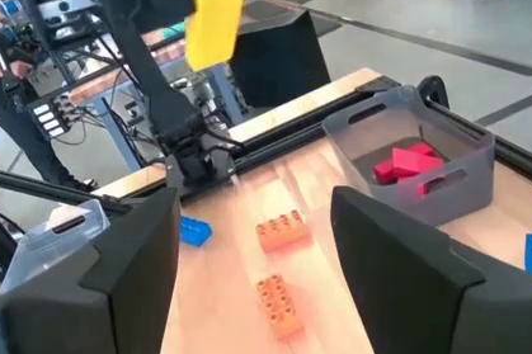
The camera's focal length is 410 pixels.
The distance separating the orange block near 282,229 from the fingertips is forty-three centimetres.
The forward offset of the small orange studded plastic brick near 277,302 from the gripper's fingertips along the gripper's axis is twenty-four centimetres.
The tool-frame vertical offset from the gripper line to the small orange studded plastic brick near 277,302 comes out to twenty-six centimetres down.
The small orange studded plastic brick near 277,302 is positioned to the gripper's right.
